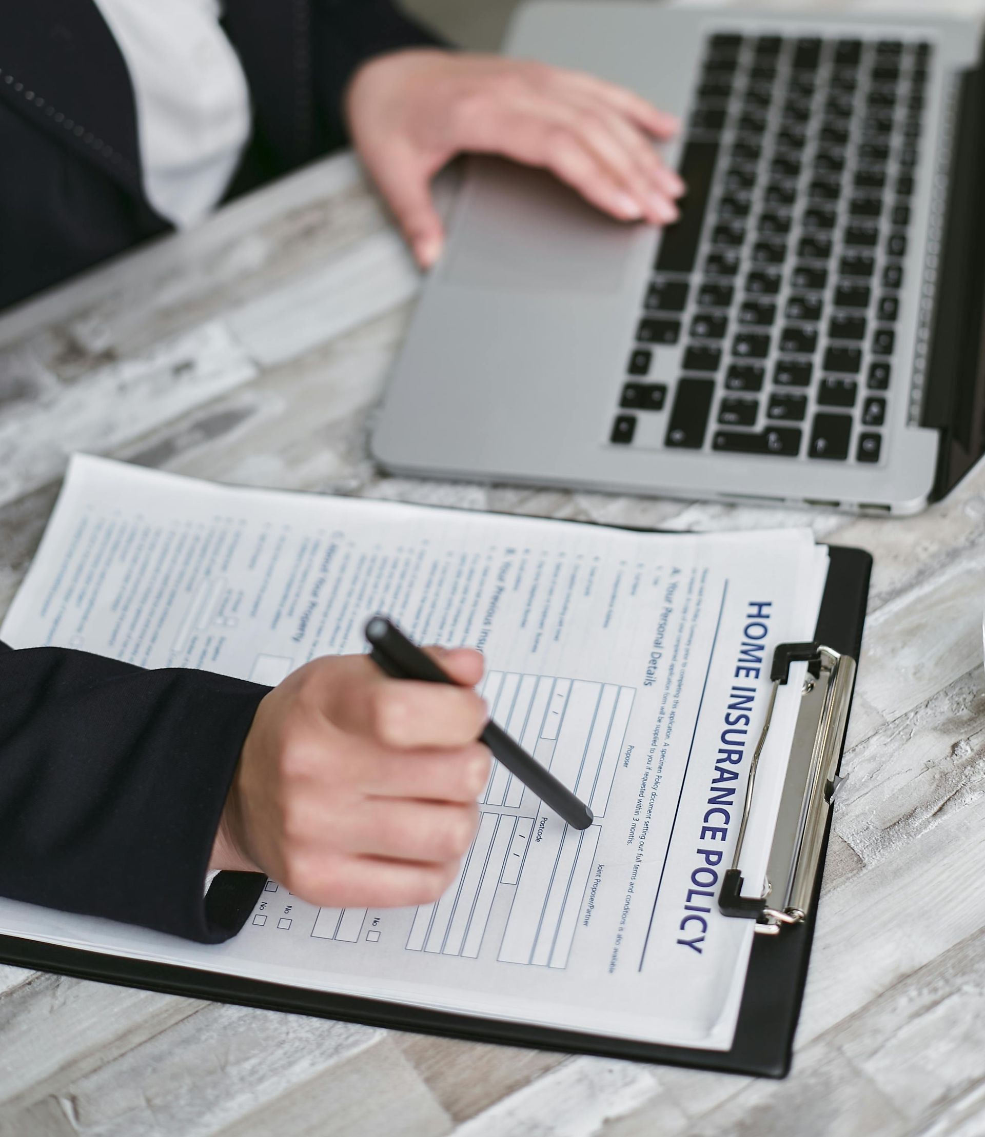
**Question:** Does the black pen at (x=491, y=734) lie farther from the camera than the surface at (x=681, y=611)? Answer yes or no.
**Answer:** no

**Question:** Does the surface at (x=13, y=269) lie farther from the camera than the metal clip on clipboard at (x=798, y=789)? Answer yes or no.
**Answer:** yes

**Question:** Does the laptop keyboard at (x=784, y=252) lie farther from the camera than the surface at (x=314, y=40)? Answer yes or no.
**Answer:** no

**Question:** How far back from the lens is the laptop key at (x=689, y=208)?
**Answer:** about 105.8 cm

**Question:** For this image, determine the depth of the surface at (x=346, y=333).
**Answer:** about 104.8 cm

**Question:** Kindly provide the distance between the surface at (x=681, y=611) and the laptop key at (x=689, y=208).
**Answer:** about 30.0 cm

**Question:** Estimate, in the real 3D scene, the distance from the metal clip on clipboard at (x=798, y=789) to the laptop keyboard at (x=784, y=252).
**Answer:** about 35.0 cm

